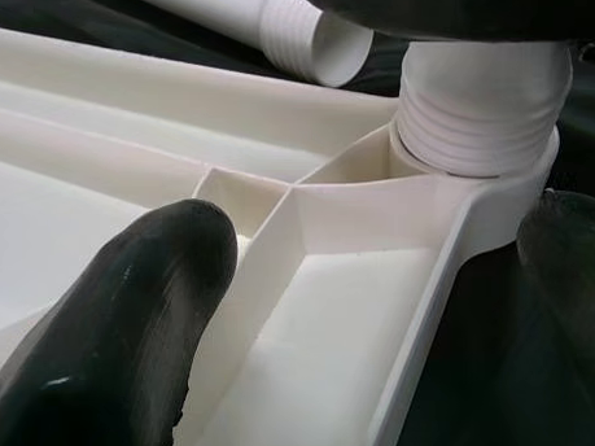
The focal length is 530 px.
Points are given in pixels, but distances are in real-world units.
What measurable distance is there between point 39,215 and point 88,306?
0.17 m

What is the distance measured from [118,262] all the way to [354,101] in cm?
12.8

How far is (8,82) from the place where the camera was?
27.1cm

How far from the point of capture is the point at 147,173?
0.19 meters

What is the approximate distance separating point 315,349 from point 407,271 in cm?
3.8

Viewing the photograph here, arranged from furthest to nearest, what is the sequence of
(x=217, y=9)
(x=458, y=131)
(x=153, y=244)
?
(x=217, y=9) → (x=458, y=131) → (x=153, y=244)

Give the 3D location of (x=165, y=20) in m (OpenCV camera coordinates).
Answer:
(-0.080, -0.124, 0.317)

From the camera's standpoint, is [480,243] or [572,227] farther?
[480,243]

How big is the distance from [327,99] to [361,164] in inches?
1.18

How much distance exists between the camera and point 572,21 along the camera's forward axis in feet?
0.27

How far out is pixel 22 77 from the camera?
263 mm

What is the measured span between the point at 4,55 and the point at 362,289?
215 millimetres

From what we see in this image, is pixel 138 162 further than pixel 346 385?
Yes

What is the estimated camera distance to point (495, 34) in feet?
0.28

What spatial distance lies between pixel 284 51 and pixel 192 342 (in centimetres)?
18.2

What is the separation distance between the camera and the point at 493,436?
0.447ft

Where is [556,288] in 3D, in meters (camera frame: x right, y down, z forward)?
(0.043, 0.011, 0.085)

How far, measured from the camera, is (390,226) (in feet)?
0.54

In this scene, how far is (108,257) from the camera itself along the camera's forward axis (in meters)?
0.07

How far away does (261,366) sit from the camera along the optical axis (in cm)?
15.3

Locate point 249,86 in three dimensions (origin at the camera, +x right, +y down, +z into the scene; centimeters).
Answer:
(-1.8, -5.2, 19.9)

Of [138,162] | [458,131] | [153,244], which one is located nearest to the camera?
[153,244]

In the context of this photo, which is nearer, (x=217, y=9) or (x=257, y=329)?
(x=257, y=329)
